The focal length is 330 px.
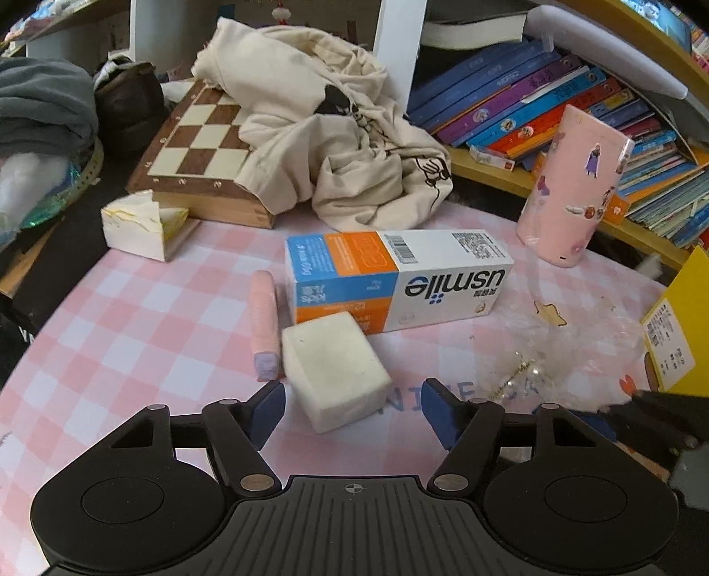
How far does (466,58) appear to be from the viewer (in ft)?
1.034

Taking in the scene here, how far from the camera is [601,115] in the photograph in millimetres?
303

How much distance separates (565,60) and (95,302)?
0.569 metres

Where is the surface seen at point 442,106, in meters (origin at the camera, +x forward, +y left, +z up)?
(0.363, -0.112, 0.259)

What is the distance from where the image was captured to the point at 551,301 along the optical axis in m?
0.267

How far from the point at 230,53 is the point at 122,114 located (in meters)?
0.147

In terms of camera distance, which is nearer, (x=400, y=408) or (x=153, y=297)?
(x=400, y=408)

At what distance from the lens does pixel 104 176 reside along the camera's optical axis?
248 millimetres

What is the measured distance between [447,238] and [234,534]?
0.202m

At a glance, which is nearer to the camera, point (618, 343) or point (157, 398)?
point (157, 398)

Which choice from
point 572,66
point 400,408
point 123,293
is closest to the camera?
point 400,408

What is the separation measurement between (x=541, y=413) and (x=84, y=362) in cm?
24.7

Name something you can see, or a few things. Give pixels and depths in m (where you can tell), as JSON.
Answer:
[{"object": "yellow box", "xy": [678, 328]}, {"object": "white sponge block", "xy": [335, 370], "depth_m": 0.160}]

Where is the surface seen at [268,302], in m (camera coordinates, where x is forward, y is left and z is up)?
(0.189, 0.051, 0.002)

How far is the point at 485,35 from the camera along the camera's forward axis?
0.251 meters

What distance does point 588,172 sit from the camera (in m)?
0.235

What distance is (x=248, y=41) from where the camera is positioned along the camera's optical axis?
19.4 centimetres

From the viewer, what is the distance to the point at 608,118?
0.302m
